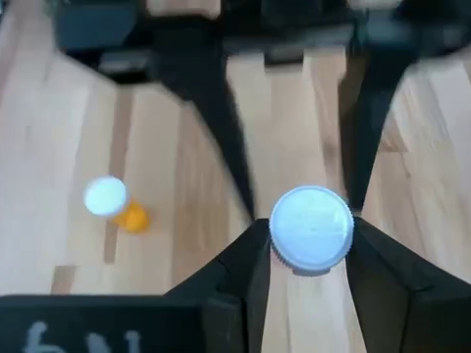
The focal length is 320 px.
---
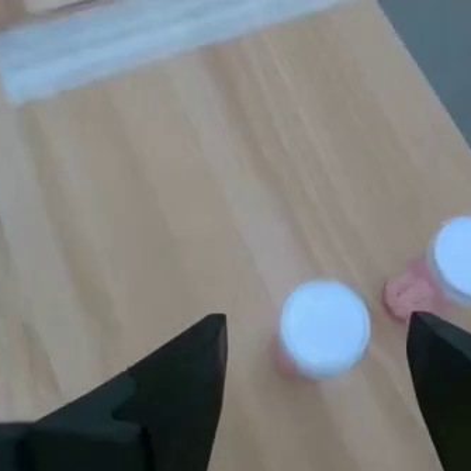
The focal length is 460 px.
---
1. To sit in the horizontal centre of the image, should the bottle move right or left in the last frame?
left
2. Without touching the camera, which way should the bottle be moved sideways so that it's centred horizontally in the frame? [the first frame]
left
